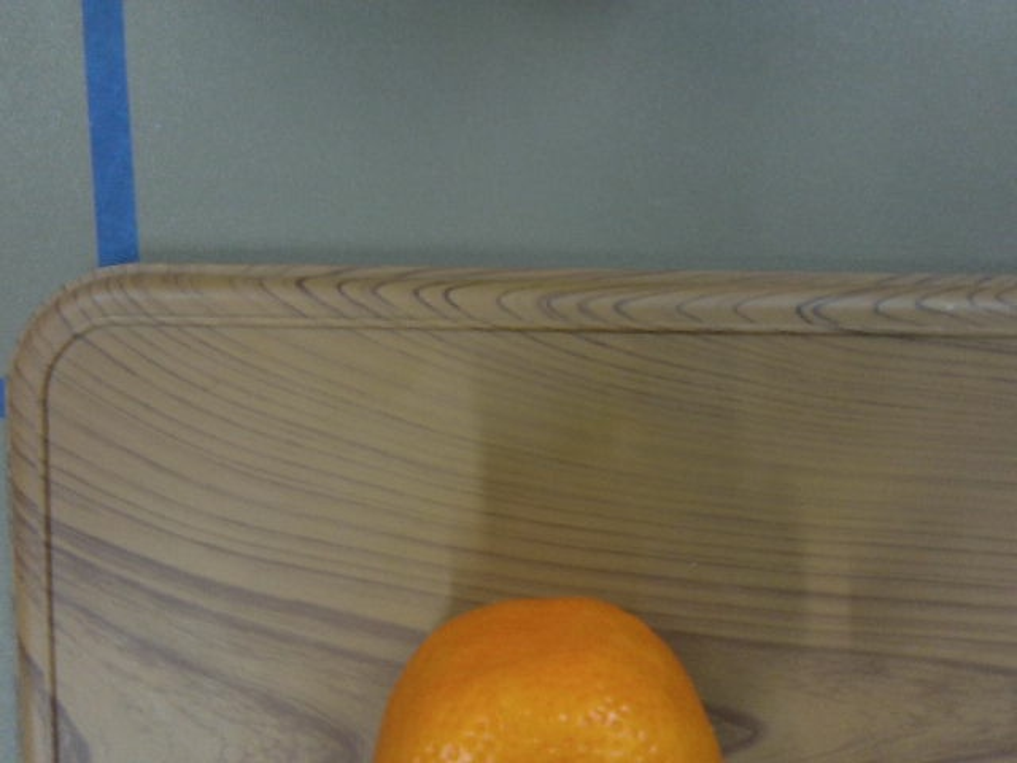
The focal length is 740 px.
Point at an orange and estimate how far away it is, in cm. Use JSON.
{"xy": [520, 679], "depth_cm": 13.2}
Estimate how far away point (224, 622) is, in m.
0.175
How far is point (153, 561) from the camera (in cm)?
17.4
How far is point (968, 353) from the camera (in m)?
0.170
